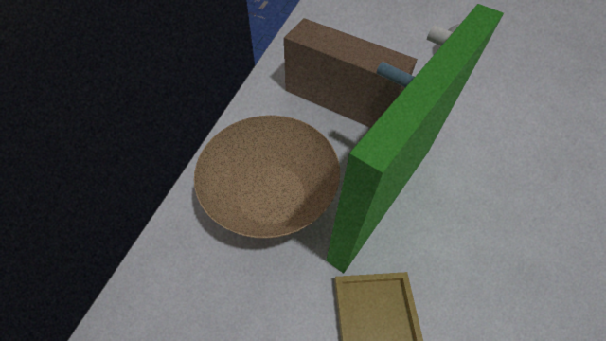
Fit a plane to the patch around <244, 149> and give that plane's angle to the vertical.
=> 38°.
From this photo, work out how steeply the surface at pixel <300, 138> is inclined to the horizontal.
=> 57°.
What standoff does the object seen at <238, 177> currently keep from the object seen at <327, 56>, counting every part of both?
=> 0.085 metres.
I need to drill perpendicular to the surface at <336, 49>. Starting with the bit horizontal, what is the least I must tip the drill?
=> 90°.
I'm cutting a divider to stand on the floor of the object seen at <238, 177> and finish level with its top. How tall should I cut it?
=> 0.052 metres.
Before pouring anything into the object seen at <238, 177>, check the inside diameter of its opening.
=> 0.150 metres.
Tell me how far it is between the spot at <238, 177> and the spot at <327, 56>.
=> 0.183 metres.
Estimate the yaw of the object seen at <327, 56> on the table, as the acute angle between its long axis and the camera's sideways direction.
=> 31°.
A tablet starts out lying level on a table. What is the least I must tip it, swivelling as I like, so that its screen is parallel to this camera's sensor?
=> 33°.
